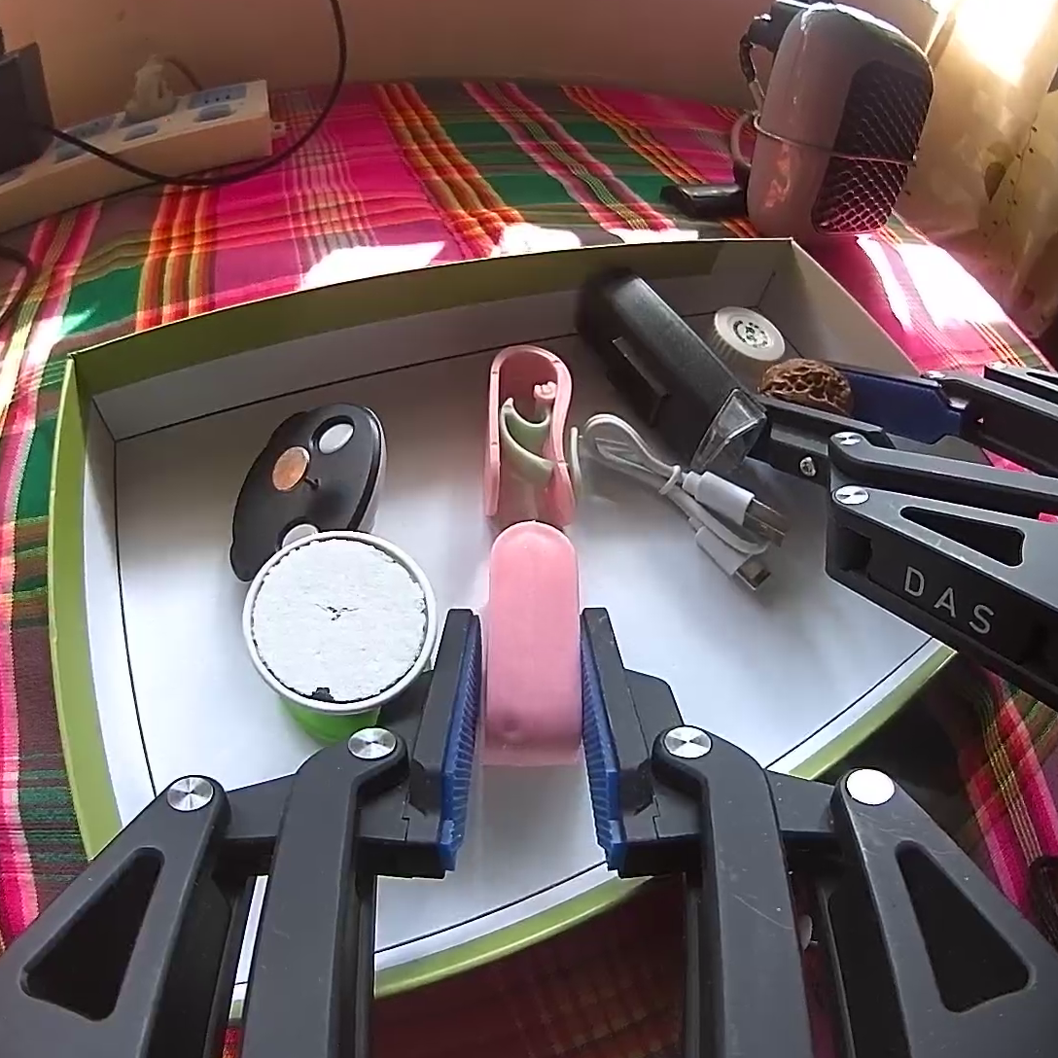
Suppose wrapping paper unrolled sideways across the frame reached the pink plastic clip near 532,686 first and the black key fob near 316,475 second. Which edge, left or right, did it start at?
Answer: right
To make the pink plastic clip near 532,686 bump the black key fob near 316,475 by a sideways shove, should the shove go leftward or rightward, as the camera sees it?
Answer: leftward
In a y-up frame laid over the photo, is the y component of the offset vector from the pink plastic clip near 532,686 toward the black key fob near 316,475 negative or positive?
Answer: positive
